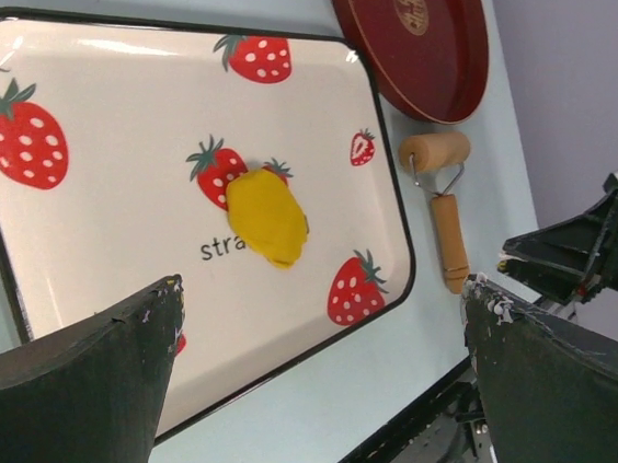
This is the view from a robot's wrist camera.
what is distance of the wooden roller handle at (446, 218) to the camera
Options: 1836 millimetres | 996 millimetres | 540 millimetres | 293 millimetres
540 millimetres
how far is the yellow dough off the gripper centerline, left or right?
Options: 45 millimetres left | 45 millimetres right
45 millimetres left
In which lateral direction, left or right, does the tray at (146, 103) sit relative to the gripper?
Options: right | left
left
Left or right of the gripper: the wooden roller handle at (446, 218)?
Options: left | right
right
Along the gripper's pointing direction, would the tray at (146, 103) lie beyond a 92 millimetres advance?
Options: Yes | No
Yes
